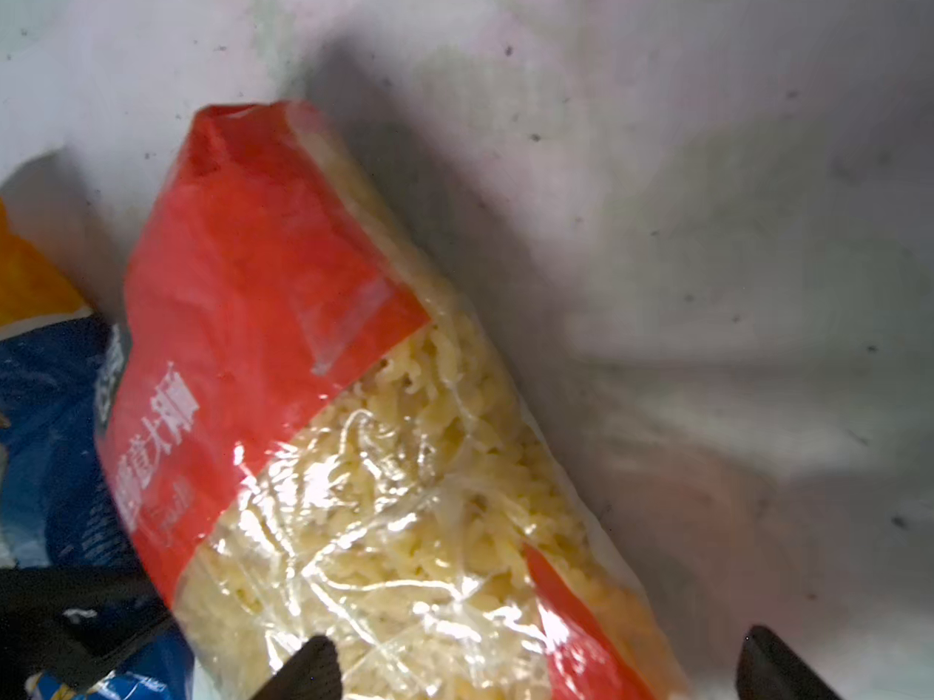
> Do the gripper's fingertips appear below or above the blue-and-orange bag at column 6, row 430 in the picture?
below
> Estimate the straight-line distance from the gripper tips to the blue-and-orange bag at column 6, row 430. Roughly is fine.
about 10 inches
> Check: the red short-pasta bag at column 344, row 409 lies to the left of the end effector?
yes
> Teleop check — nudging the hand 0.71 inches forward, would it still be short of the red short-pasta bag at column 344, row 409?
yes
